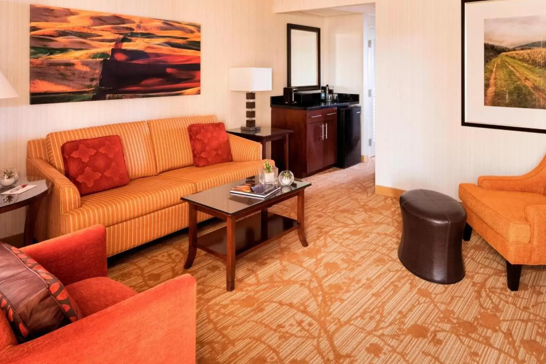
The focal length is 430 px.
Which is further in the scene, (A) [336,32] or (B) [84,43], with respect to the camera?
(A) [336,32]

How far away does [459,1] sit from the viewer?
170 inches

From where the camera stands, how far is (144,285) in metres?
3.11

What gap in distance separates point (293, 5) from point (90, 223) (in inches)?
159

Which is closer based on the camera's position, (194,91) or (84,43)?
(84,43)

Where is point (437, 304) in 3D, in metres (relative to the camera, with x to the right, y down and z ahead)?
(1.05, 0.79, 2.66)

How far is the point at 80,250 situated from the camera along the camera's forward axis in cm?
216

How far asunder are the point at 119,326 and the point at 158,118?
3709 millimetres

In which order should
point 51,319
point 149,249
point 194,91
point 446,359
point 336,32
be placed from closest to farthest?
point 51,319 → point 446,359 → point 149,249 → point 194,91 → point 336,32

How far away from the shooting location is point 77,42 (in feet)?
13.6

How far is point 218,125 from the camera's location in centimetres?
498

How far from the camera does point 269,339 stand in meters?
2.39

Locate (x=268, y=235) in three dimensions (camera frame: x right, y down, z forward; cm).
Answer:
(-3, 43, 348)

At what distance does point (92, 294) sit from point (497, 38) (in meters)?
4.10

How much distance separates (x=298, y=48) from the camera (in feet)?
22.0

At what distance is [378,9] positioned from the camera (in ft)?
16.3

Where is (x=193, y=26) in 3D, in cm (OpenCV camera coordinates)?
(-87, -173, 505)

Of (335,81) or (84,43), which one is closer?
(84,43)

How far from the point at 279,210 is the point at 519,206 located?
2.53m

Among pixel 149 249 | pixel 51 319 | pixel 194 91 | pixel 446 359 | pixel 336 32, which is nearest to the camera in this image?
pixel 51 319

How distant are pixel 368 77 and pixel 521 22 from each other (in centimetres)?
338

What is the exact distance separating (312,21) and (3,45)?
14.6ft

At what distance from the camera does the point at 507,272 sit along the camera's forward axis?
2.81 metres
